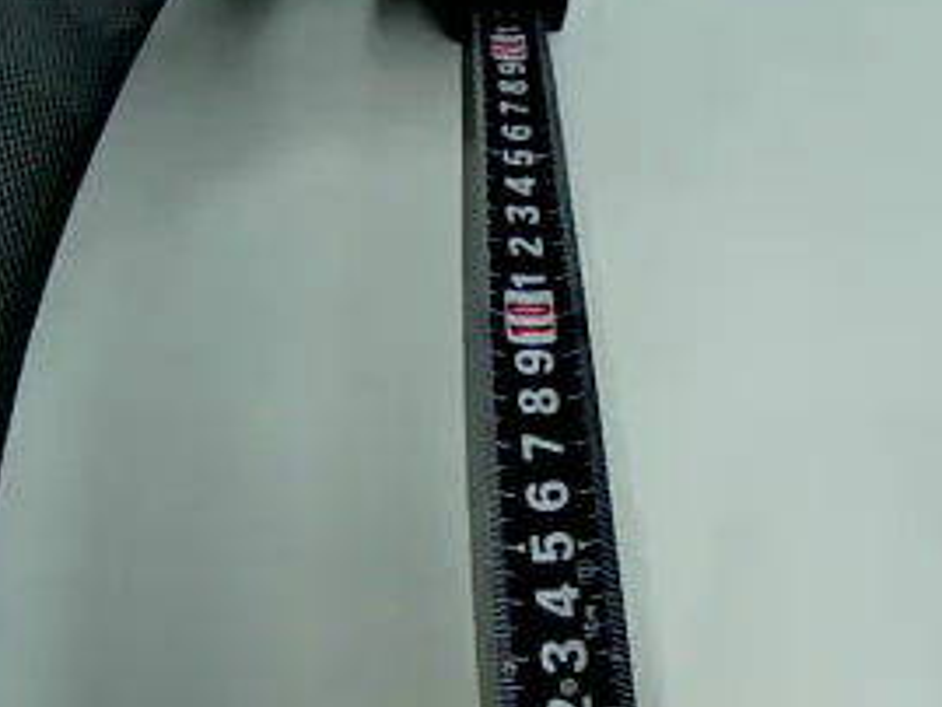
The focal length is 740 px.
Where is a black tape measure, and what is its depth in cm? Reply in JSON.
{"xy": [555, 628], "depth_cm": 12.5}
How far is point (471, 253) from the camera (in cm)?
16.8
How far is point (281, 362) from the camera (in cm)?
16.7
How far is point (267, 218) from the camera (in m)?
0.19
